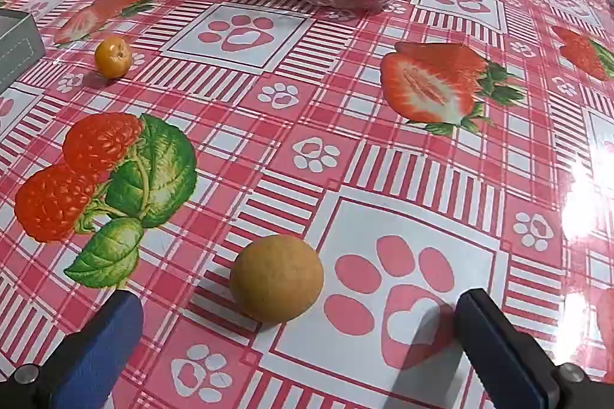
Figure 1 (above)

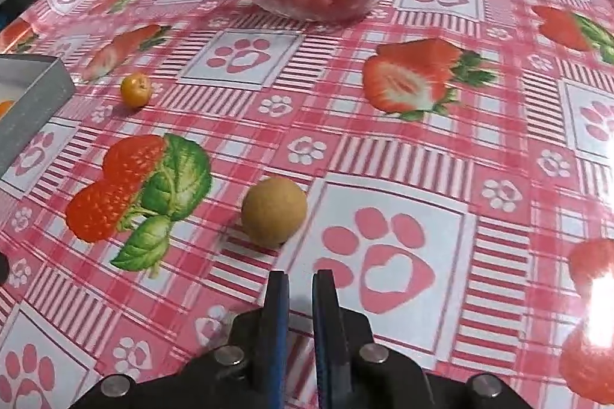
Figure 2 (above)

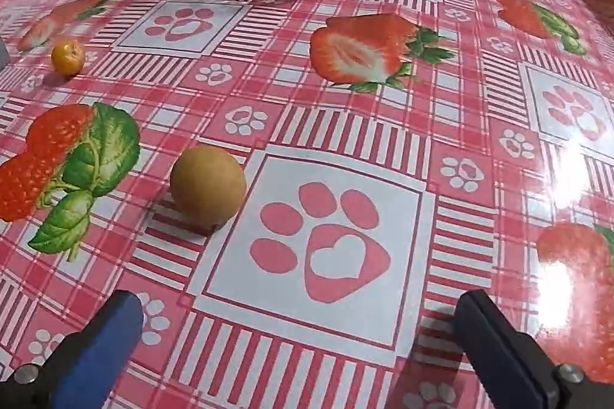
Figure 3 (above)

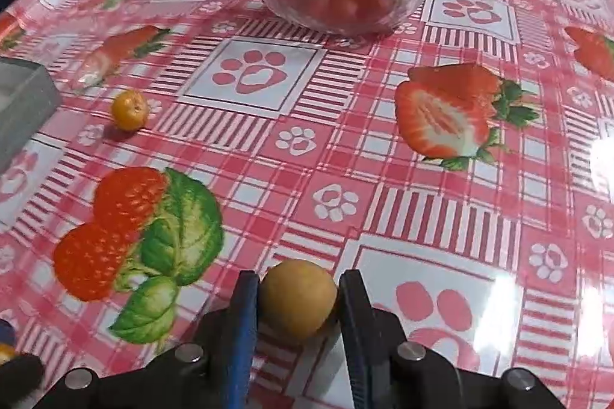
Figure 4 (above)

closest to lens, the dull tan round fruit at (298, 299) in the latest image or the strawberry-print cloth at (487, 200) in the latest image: The dull tan round fruit.
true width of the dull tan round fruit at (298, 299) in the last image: 2.6 cm.
